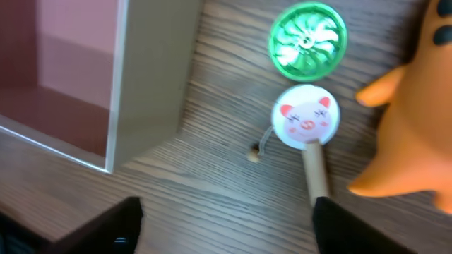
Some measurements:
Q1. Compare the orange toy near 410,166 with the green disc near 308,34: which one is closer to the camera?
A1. orange toy

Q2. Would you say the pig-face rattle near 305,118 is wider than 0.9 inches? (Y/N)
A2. Y

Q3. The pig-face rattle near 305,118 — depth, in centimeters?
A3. 17.0

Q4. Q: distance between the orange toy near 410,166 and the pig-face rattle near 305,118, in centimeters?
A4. 6.8

